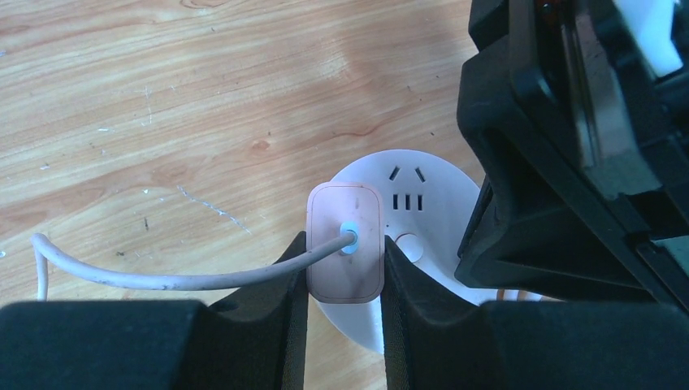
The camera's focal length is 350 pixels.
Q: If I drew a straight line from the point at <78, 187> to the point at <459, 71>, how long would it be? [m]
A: Close to 0.228 meters.
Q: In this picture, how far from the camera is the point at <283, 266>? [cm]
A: Depth: 10.3 centimeters.
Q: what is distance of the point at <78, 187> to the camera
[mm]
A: About 177 millimeters from the camera.
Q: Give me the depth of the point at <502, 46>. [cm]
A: It's about 6.8 centimeters away.
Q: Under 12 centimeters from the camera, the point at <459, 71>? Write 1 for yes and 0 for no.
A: 0
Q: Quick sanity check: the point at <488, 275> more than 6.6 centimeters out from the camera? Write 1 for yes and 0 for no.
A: 1
